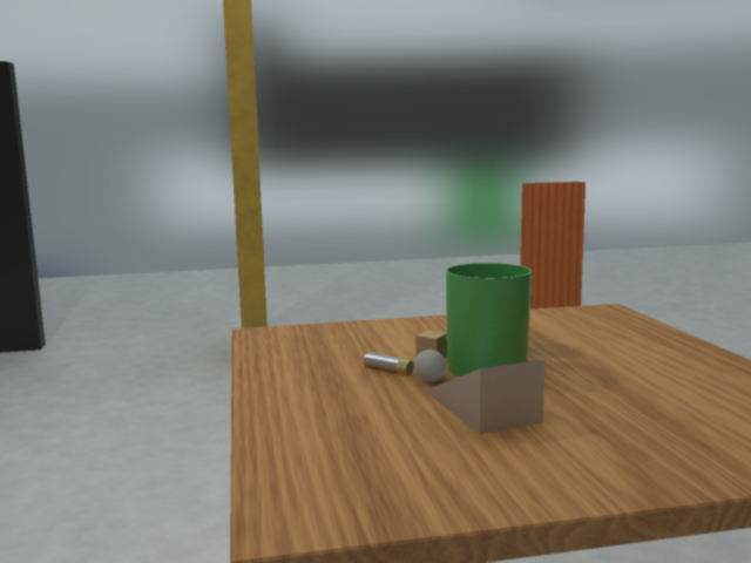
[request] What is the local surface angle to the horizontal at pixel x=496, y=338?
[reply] 89 deg
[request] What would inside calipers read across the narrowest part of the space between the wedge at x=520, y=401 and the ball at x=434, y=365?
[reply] 0.015 m
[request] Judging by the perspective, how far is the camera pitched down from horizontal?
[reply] 11 deg
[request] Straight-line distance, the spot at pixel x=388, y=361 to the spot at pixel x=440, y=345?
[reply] 0.096 m
